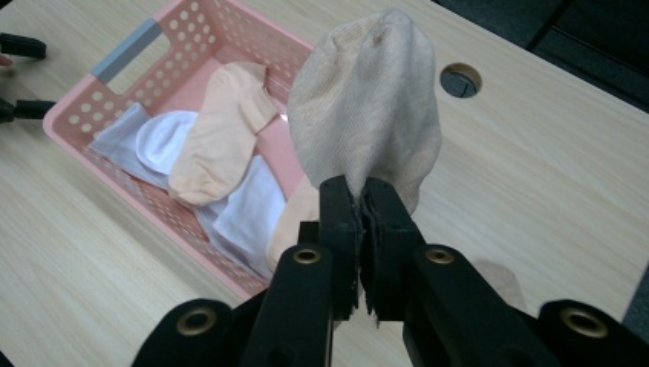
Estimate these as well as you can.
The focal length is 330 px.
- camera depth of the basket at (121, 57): 12.4 inches
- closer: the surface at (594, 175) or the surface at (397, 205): the surface at (397, 205)
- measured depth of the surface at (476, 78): 15.6 inches
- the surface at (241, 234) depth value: 12.1 inches
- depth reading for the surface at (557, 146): 14.2 inches
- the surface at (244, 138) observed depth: 13.8 inches
